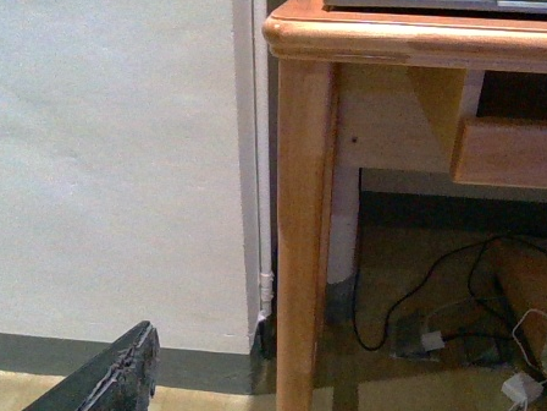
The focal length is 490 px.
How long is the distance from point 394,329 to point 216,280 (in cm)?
48.6

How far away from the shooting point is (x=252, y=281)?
867mm

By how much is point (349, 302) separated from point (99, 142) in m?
0.65

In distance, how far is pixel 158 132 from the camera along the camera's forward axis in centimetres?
71.9

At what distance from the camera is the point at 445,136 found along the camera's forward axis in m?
0.39

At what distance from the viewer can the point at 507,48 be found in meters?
0.31

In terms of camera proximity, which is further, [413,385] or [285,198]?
[413,385]

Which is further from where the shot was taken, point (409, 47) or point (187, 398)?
point (187, 398)

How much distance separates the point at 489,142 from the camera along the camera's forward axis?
1.127 ft

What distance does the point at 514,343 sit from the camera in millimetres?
1042

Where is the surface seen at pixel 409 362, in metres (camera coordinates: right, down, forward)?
(0.294, 0.339, 1.014)

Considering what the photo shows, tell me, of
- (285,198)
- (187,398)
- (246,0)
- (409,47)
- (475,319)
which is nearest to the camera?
(409,47)

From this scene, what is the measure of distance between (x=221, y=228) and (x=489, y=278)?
0.83 m

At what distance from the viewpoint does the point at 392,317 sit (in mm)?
1138

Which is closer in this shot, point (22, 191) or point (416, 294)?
point (22, 191)

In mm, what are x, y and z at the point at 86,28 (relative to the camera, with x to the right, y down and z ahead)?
(-241, -227, 663)

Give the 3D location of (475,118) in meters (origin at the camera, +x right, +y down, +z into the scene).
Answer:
(0.147, -0.063, 0.349)

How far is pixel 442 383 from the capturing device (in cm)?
96.2

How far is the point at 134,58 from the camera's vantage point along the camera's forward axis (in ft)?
2.21

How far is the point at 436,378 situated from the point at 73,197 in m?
0.77

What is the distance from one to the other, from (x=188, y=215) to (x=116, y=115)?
18.0cm

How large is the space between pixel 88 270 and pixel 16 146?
9.05 inches

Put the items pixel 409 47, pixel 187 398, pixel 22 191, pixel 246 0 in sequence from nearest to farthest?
pixel 409 47
pixel 246 0
pixel 22 191
pixel 187 398
